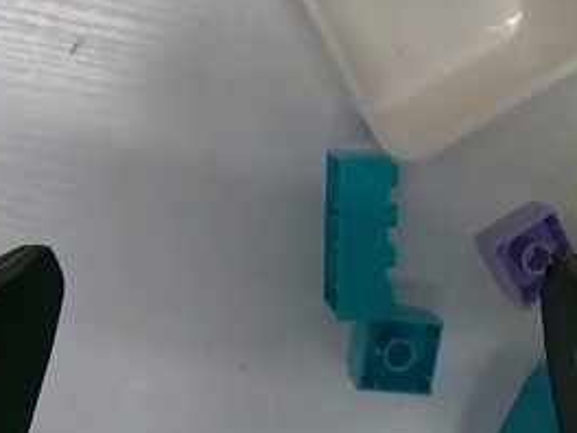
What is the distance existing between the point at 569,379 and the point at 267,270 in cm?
23.3

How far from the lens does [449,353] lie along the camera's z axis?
0.37 m

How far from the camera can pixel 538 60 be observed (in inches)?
12.88

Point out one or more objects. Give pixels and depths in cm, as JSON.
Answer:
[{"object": "larger tray", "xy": [464, 3], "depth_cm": 34.6}]

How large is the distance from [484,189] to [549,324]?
0.23 meters

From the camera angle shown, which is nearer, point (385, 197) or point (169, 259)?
point (385, 197)

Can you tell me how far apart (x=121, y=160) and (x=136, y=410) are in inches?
4.04

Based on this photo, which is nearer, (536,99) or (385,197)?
(385,197)

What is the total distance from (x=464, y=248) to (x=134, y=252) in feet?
0.45

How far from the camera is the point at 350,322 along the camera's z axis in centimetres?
36.4

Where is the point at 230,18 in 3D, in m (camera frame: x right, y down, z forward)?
(-0.023, -0.078, 0.336)

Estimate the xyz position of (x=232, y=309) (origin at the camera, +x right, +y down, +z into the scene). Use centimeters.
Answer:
(-2.3, 3.8, 35.6)

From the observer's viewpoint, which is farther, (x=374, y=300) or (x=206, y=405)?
(x=206, y=405)

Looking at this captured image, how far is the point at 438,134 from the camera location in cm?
30.3

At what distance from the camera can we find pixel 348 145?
0.35 metres

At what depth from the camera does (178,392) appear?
1.177 feet

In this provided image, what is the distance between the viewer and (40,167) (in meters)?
0.34

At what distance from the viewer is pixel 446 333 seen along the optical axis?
0.37 m
